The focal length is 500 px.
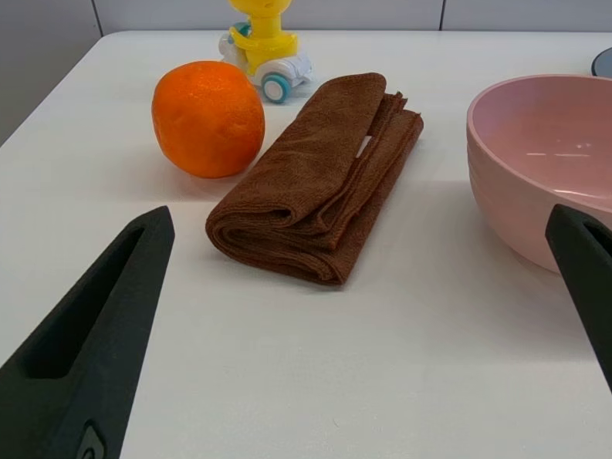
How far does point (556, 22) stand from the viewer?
578 millimetres

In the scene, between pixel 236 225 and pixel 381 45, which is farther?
pixel 381 45

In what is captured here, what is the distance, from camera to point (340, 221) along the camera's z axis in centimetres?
27.8

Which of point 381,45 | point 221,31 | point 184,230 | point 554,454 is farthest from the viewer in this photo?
point 221,31

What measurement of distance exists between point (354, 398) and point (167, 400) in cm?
8.4

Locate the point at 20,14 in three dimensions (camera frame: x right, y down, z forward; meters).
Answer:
(-0.334, -0.252, 0.602)

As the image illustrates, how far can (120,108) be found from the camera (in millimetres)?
445

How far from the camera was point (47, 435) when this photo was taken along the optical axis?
65 mm

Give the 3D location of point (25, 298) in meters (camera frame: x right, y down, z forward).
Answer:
(-0.152, 0.038, 0.275)

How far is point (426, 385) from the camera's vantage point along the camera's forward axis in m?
0.23

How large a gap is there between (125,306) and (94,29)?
0.62 metres

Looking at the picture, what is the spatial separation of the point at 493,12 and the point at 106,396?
2.035 feet

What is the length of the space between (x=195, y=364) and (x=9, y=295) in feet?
0.39

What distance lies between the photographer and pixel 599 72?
0.44 meters

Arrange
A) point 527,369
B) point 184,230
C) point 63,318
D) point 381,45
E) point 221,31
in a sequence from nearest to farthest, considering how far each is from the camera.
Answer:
1. point 63,318
2. point 527,369
3. point 184,230
4. point 381,45
5. point 221,31

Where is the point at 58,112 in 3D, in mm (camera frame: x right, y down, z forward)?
(-214, -101, 442)

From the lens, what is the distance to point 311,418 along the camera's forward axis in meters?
0.21

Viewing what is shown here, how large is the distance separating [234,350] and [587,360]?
172 millimetres

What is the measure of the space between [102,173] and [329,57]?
10.79 inches

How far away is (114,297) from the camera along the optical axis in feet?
0.29

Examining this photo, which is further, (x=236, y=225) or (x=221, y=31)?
(x=221, y=31)

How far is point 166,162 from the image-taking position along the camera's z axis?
376mm

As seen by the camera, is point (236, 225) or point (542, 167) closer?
point (236, 225)
